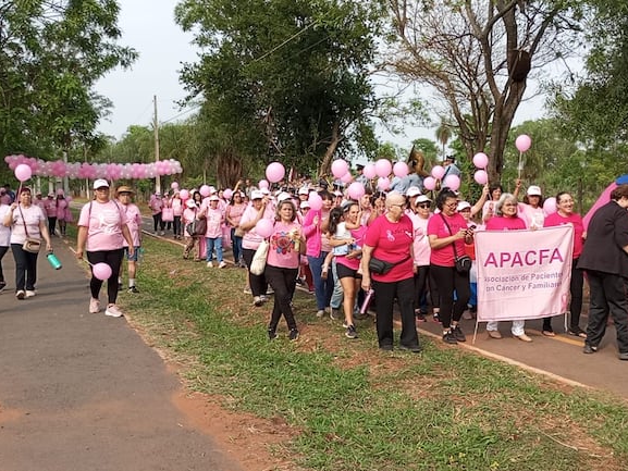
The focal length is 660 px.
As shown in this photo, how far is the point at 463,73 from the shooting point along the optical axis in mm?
17657

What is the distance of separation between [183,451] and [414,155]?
374 inches

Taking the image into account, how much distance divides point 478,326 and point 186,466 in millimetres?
4786

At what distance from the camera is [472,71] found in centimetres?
1751

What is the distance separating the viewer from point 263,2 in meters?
25.2

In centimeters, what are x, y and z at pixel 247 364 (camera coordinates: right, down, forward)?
(-64, 126, 646)

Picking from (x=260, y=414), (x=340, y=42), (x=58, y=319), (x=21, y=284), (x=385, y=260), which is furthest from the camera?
(x=340, y=42)

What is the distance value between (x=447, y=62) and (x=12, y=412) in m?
14.9

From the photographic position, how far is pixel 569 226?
745cm

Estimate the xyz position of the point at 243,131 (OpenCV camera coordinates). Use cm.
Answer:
(-297, -441, 2805)

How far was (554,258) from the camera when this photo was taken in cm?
747

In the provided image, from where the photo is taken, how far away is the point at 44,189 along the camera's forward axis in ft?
249

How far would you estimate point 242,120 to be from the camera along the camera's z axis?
91.6 ft

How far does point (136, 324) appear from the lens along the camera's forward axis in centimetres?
822

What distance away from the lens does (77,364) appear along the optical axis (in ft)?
21.1

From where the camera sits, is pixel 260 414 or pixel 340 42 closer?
pixel 260 414

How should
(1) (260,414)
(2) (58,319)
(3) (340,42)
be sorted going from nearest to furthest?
(1) (260,414) < (2) (58,319) < (3) (340,42)

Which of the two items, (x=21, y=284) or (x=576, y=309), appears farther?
(x=21, y=284)

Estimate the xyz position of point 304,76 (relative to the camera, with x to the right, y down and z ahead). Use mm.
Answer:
(-364, -6051, 25186)

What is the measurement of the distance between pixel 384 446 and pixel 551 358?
298 cm

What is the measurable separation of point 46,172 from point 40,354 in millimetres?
14551

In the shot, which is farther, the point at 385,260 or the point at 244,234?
the point at 244,234

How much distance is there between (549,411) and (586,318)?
14.7 feet
